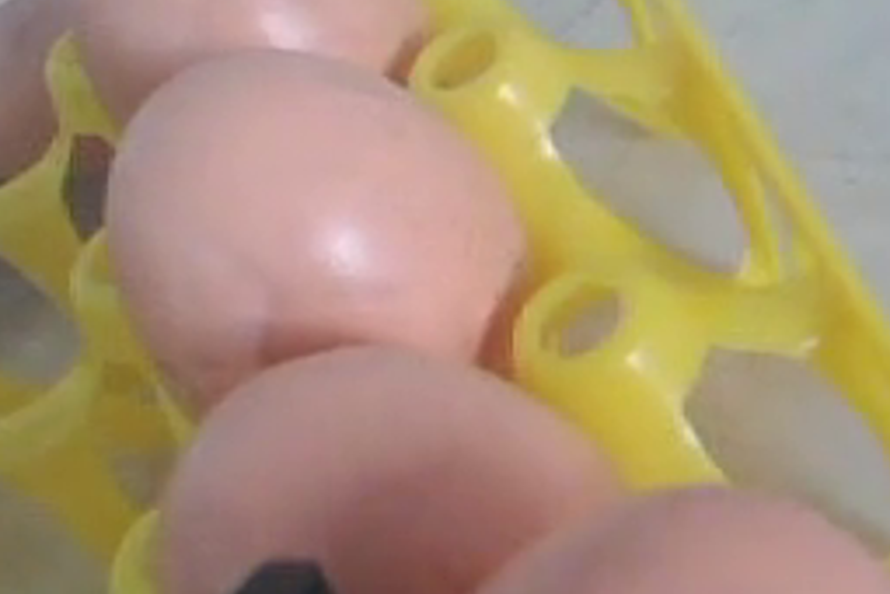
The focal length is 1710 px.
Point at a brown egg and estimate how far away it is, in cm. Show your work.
Position in the image: (298, 211)
Edge pixels: (109, 250), (497, 179)
Size in the image = sqrt((497 - 109)^2 + (250 - 179)^2) = 394 px
Real size: about 4.1 cm
Depth = focal length * real size / size in the image = 1710 * 4.1 / 394 = 17.8 cm
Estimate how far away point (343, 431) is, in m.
0.14
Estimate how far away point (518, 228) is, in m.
0.19
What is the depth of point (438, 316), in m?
0.18
